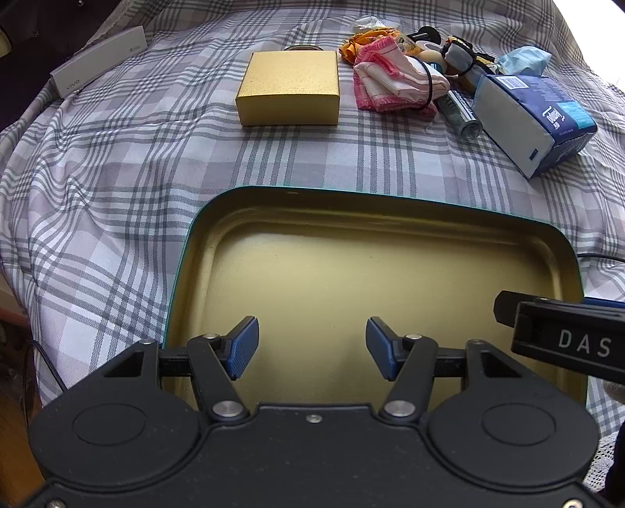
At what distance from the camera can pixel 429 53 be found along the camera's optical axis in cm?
26.2

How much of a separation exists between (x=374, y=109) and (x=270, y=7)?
0.40m

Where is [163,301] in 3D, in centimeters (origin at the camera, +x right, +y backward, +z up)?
(-11.3, -19.6, -3.5)

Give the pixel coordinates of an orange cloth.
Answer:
[358, 43]

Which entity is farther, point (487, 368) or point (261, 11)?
point (261, 11)

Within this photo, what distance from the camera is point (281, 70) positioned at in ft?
0.74

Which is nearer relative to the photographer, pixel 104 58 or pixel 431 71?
pixel 431 71

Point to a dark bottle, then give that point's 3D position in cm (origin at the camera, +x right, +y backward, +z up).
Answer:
[459, 111], at (13.8, -22.9, 13.6)

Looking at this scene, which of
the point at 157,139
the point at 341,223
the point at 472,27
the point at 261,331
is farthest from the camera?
the point at 472,27

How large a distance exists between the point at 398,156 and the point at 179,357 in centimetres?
21.9

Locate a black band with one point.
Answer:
(430,84)

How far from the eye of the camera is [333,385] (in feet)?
0.56

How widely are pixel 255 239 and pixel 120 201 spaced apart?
14.0cm

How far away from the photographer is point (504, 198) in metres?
0.22

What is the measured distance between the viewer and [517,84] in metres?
0.20

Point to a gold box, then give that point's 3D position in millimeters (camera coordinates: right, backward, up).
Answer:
(289, 90), at (-21, -214, 136)

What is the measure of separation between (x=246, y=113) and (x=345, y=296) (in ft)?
0.57

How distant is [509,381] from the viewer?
0.198ft

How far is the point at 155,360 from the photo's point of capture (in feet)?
0.25

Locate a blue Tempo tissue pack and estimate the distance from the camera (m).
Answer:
[535,117], 0.183 m

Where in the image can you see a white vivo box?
(98, 61)

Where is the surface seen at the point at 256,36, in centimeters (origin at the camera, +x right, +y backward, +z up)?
(-8.6, -33.4, 31.9)

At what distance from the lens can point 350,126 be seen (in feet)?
0.80
